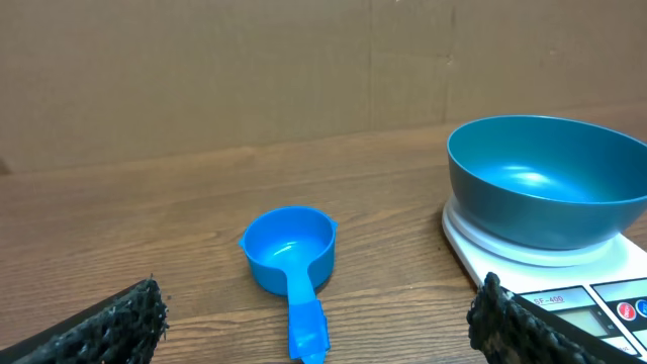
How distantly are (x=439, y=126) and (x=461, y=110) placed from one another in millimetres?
65

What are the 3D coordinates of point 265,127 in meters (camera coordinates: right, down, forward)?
(-0.108, -0.100, 0.600)

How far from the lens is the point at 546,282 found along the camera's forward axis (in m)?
0.264

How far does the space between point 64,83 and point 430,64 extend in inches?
24.07

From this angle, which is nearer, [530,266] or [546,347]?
[546,347]

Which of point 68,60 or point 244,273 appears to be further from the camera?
point 68,60

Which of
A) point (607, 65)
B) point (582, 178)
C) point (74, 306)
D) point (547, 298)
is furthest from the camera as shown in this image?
point (607, 65)

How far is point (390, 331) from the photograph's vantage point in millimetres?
263

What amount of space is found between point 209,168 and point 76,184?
0.721 ft

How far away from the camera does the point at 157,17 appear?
494mm

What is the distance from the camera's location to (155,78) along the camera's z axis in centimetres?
53.6

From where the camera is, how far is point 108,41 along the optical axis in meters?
0.502

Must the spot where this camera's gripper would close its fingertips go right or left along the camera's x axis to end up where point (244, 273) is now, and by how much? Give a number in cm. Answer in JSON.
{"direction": "left", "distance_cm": 8.1}

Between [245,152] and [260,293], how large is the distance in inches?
13.08

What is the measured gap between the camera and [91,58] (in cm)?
51.1

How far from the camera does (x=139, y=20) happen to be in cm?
49.3

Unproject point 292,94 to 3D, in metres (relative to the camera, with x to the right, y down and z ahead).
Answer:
(-0.056, -0.154, 0.576)

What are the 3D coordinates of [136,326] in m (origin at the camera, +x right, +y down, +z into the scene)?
(-0.048, 0.037, 0.083)

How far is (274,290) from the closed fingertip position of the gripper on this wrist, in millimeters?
206

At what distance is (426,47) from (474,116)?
0.175 meters

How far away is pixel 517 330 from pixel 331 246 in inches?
8.46

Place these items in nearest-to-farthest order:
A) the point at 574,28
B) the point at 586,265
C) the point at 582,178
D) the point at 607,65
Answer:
1. the point at 586,265
2. the point at 582,178
3. the point at 574,28
4. the point at 607,65

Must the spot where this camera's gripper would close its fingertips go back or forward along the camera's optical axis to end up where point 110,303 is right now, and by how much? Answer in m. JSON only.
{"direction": "back", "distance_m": 0.020}

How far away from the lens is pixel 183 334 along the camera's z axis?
0.906ft

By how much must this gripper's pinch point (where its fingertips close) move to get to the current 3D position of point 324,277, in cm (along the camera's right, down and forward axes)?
(0.0, 5.2, 20.2)

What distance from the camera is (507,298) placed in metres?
0.083

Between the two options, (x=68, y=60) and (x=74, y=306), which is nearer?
(x=74, y=306)
